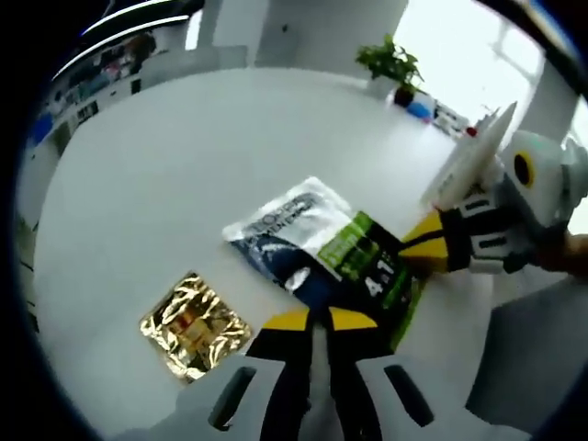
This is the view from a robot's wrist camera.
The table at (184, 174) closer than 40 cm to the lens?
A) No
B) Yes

B

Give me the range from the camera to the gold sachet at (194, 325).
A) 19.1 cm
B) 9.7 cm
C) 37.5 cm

B

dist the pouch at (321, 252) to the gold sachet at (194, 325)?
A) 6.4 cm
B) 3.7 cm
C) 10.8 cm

C

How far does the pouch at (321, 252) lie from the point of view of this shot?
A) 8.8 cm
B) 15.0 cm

B

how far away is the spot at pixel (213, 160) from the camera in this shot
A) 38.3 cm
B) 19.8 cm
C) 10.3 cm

B

